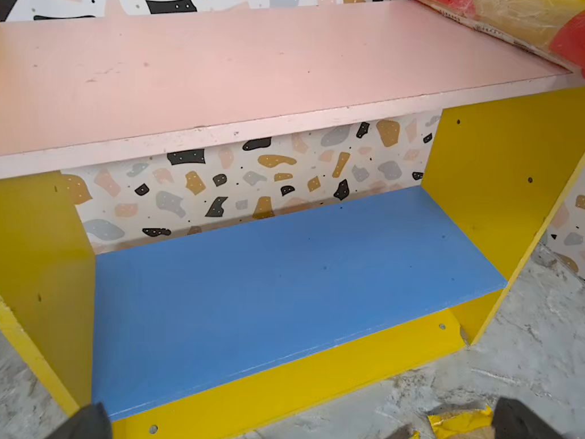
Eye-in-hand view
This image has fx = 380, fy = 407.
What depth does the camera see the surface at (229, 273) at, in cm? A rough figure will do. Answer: Depth: 48 centimetres.
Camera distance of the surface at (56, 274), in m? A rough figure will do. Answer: Roughly 0.34 metres from the viewpoint.
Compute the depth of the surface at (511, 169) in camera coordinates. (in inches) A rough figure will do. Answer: Its depth is about 17 inches.
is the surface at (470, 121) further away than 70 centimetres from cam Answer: no
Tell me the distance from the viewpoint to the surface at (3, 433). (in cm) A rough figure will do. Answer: Roughly 48 centimetres.
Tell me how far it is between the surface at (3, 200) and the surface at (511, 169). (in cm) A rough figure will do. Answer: Roughly 49 centimetres.
